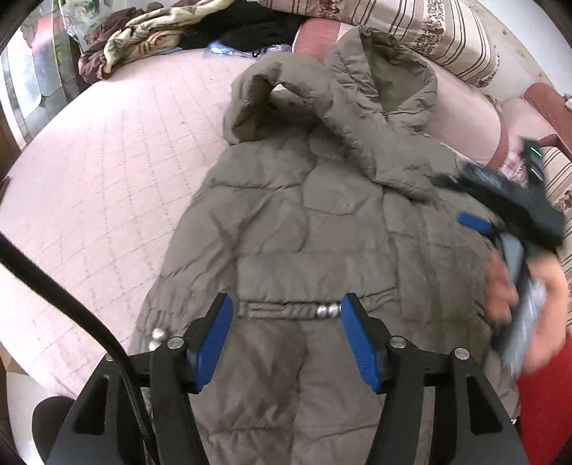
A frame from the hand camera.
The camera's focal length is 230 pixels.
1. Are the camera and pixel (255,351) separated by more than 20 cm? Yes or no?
No.
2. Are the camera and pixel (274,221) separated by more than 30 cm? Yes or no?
No.
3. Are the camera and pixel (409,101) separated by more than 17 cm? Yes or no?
Yes.
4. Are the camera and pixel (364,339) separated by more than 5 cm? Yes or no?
Yes.
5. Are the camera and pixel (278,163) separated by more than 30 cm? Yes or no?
No.
